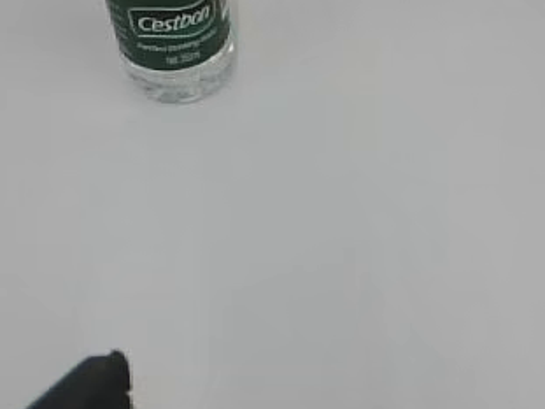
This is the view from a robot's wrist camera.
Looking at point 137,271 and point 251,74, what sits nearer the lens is point 137,271.
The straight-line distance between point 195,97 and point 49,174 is 3 inches.
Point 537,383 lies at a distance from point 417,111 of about 6 inches.
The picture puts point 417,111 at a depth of 17 inches.
